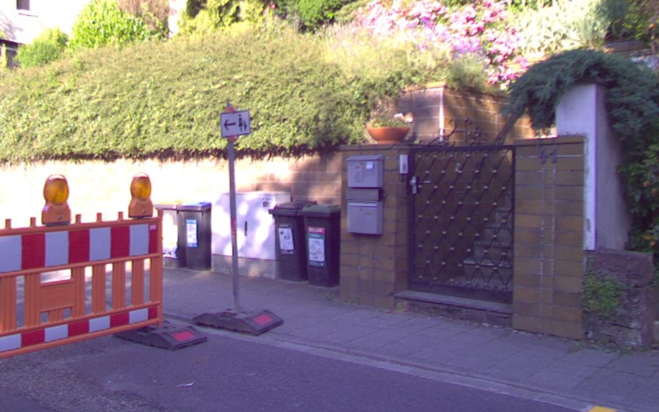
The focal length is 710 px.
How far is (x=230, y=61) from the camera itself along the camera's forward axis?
9920 mm

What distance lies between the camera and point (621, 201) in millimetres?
6542

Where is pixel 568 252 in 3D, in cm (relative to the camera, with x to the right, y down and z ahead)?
(193, 36, 620)

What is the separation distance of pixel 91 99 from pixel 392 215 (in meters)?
6.18

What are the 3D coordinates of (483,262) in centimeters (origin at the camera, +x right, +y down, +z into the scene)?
(168, 59, 827)

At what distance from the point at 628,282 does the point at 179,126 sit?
6.03 meters

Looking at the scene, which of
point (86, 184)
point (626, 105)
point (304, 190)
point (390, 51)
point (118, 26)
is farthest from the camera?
point (118, 26)

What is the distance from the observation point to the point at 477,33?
977 cm

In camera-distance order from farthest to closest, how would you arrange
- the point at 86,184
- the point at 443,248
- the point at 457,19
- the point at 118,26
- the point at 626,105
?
1. the point at 118,26
2. the point at 86,184
3. the point at 457,19
4. the point at 443,248
5. the point at 626,105

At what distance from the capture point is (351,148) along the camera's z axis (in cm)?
861

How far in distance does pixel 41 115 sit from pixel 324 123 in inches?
236

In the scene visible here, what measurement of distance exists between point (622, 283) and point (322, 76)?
13.6ft

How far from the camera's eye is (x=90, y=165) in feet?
37.9

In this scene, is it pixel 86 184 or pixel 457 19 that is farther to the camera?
pixel 86 184

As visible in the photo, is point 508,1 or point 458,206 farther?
point 508,1

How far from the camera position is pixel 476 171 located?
850 centimetres

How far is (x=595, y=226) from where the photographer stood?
240 inches

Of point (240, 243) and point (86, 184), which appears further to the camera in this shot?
point (86, 184)

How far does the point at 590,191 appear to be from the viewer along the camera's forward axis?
20.0ft

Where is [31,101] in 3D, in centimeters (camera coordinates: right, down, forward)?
(-544, -185, 1235)

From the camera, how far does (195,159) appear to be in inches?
401

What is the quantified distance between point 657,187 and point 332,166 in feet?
11.7

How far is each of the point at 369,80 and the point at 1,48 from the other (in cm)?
2013
